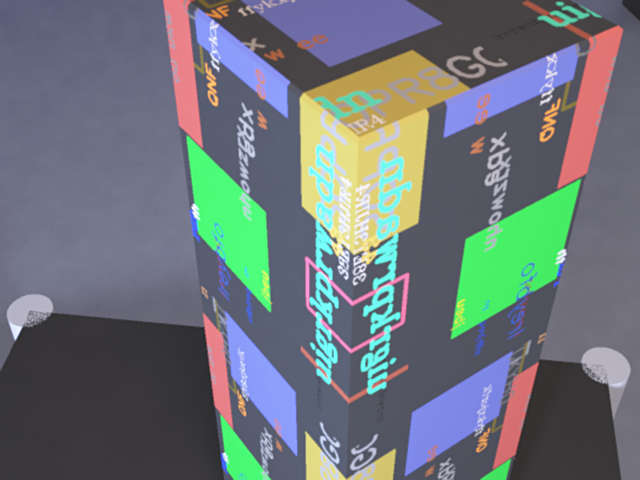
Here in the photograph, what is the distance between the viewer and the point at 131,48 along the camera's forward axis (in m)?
2.629

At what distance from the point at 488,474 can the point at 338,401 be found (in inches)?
3.63

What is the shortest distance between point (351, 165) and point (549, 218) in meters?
0.069

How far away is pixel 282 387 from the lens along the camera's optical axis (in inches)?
9.15

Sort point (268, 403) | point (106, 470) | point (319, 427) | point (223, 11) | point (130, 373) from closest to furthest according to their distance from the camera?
point (223, 11), point (319, 427), point (268, 403), point (106, 470), point (130, 373)

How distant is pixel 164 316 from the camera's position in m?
1.859

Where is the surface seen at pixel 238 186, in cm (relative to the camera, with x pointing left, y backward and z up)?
(1.8, -20.3, 1.2)

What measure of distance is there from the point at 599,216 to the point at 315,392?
1983 millimetres

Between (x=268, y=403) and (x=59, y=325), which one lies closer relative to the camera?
(x=268, y=403)

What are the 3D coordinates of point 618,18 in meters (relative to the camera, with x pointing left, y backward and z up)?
(-0.906, -2.760, 0.672)

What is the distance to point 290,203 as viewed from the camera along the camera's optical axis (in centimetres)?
18.4

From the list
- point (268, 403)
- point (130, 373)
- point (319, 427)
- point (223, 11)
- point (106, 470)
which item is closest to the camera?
point (223, 11)

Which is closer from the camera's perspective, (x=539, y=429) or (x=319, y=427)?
(x=319, y=427)

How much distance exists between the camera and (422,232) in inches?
7.05

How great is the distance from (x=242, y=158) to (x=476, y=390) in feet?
0.297

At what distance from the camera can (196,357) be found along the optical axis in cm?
38.3

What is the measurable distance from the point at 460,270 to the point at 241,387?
91 mm

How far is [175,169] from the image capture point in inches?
87.21

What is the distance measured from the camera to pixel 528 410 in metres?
0.363

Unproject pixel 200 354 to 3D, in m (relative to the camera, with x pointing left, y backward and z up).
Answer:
(0.050, -0.384, -0.048)

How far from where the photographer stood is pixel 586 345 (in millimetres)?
1803

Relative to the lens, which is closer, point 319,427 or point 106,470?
point 319,427

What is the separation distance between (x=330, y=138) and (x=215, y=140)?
5.1cm
